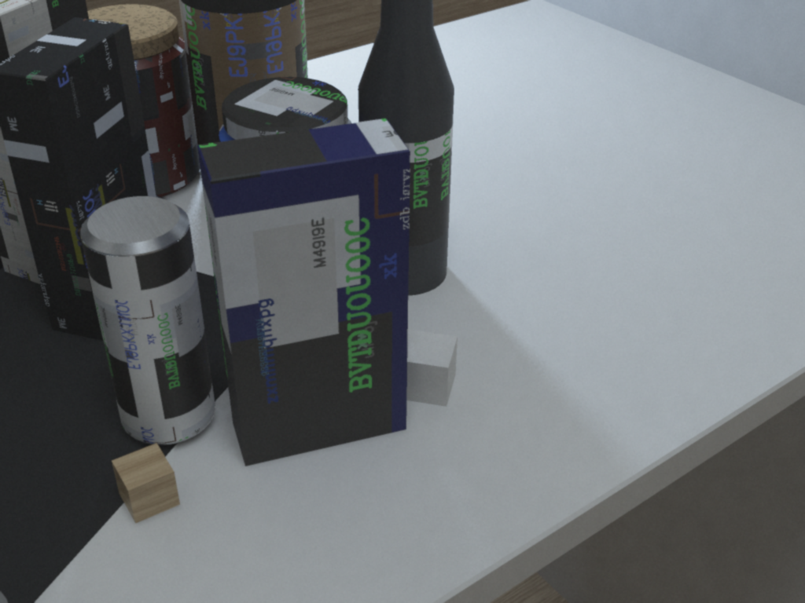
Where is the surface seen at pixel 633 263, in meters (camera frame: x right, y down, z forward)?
(0.165, -0.027, 0.705)

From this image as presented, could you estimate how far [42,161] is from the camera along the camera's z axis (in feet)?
1.820

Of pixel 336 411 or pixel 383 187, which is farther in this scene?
pixel 336 411

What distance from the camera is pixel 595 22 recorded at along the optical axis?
3.576 feet

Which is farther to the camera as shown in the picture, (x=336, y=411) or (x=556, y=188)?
(x=556, y=188)

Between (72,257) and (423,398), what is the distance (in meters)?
0.226

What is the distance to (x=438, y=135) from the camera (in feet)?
1.994

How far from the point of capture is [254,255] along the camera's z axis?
464 millimetres

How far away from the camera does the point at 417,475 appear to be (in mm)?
536

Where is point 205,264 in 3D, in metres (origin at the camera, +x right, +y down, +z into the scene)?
(-0.139, -0.026, 0.699)

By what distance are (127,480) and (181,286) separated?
0.101 meters

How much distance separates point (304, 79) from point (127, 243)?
206 millimetres

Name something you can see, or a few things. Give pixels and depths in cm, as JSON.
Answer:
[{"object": "can", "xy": [150, 317], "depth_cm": 49.5}, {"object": "cube", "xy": [431, 367], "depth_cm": 56.6}]

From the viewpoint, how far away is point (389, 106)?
59.0 centimetres

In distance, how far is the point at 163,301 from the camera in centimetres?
49.3

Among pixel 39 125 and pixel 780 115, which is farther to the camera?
pixel 780 115

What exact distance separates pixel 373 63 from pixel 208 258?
0.655 feet

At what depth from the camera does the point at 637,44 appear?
1.039 meters
